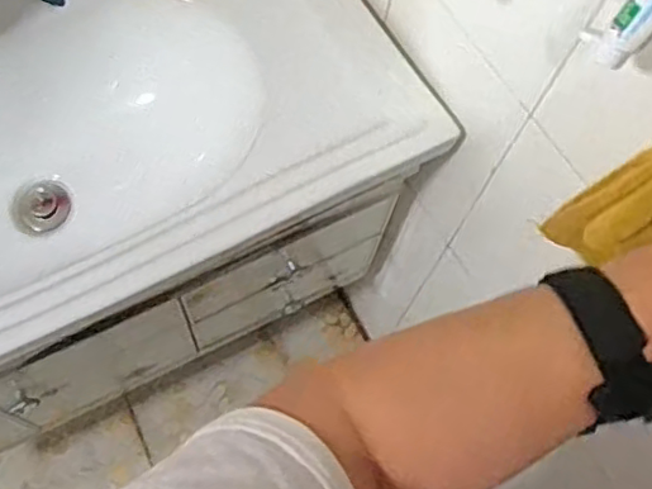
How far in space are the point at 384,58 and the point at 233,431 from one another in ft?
1.733

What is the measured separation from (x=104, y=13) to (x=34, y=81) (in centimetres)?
11.3

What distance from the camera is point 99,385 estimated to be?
1000mm

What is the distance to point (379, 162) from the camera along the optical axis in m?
0.700

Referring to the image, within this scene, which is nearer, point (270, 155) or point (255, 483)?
point (255, 483)

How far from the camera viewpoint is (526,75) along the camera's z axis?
0.600 m

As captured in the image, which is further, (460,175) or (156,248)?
(460,175)

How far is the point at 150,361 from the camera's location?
40.55 inches

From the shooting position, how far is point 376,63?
2.538 feet

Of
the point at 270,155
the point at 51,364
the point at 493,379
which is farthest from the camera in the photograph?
the point at 51,364

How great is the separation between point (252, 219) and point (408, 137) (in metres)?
0.170

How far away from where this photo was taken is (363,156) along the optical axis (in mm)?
697

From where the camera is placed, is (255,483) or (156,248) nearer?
(255,483)

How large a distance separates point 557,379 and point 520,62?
320 mm

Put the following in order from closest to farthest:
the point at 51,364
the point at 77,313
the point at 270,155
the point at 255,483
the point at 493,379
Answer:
the point at 255,483 → the point at 493,379 → the point at 77,313 → the point at 270,155 → the point at 51,364

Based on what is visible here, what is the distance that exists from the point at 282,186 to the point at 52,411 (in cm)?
52.6

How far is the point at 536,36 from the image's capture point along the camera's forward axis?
1.881 ft

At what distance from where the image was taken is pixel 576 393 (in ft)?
1.210

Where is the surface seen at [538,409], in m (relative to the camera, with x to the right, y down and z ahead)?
(0.096, 0.074, 0.366)

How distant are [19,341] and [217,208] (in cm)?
21.3

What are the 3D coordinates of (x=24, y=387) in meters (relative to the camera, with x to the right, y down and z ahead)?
(-0.337, 0.160, 0.793)

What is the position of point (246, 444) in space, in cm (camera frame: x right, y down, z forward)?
(-3.6, 8.6, 32.7)

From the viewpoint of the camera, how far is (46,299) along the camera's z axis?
634 mm
